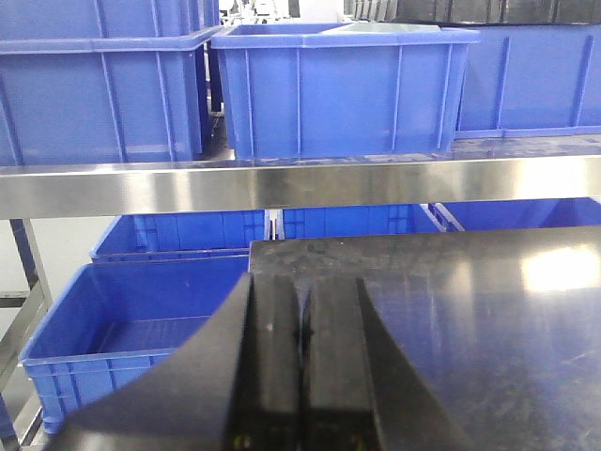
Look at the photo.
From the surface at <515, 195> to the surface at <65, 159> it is 60.9 centimeters.
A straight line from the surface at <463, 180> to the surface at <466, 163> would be 2.5 centimeters long.
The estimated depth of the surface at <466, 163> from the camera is 60.2 centimeters.
